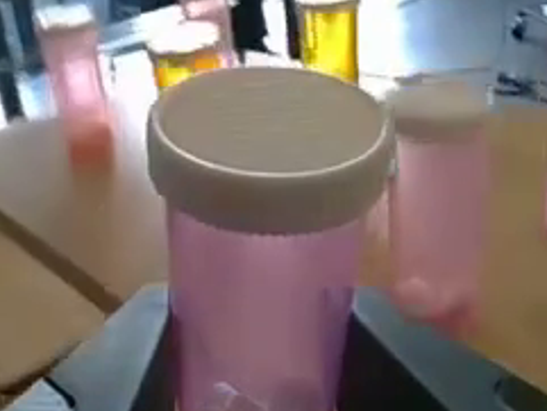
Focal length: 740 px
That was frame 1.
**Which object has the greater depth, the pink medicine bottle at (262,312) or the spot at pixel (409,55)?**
spot at pixel (409,55)

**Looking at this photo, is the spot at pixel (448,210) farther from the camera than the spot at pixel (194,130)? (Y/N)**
Y

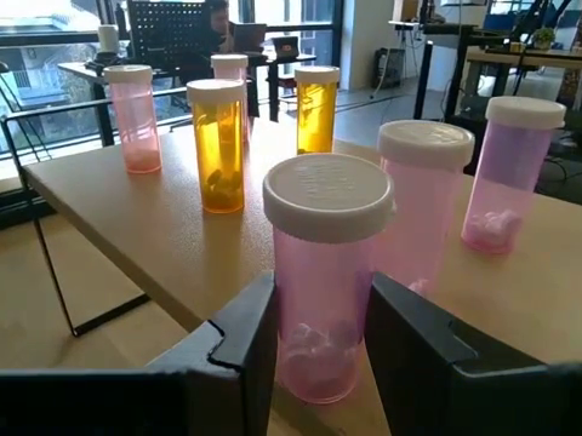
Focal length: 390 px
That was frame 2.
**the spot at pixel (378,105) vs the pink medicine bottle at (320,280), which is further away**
spot at pixel (378,105)

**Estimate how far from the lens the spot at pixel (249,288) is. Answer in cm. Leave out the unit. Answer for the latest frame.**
9.1

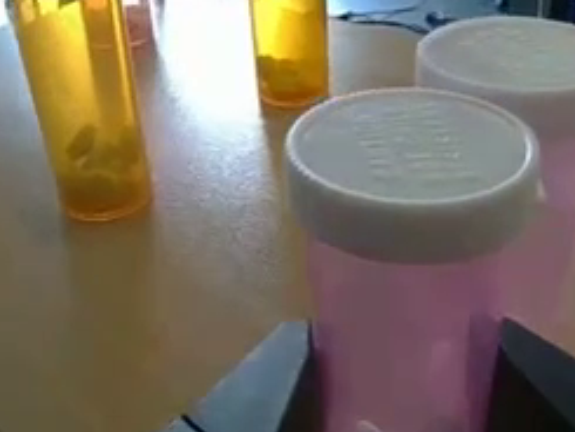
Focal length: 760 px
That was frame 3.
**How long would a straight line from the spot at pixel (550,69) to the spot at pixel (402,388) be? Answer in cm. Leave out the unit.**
4.3

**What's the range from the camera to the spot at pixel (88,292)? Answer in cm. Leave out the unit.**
16.0

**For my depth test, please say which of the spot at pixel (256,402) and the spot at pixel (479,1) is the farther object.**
spot at pixel (479,1)

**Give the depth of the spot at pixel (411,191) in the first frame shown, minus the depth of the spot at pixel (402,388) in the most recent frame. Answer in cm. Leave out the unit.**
9.5

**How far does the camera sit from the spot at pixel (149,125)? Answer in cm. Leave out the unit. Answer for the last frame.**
22.4

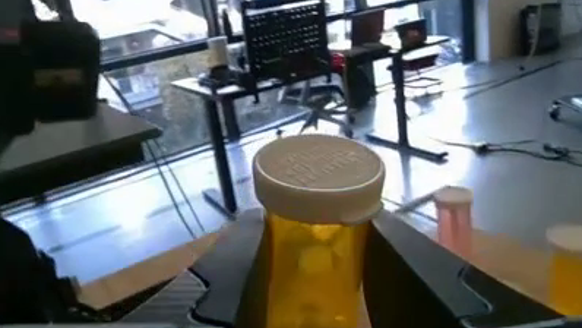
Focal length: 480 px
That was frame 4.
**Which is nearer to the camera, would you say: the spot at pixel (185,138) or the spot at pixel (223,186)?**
spot at pixel (223,186)

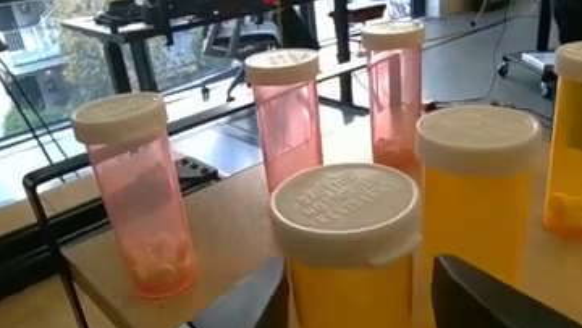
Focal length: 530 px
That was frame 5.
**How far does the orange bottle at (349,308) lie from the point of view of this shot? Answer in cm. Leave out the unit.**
9.2

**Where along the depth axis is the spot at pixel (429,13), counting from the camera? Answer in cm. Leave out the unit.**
495.8

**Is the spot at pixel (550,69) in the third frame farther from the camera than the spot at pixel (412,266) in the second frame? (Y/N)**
N

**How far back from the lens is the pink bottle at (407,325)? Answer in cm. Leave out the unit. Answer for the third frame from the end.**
8.0

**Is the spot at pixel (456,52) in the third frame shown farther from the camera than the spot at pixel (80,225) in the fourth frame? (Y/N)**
N

